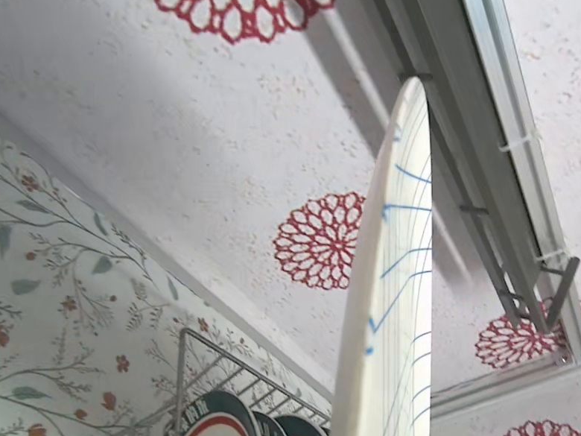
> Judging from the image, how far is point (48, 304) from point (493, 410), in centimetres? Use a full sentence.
Taking depth into account, point (48, 304) and point (493, 410) are 78.8 cm apart.
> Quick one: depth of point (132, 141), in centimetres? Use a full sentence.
The distance between the lens and point (132, 141) is 55.1 cm.
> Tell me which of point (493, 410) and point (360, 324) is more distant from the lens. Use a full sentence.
When point (493, 410) and point (360, 324) are compared by camera distance, the farther is point (493, 410).
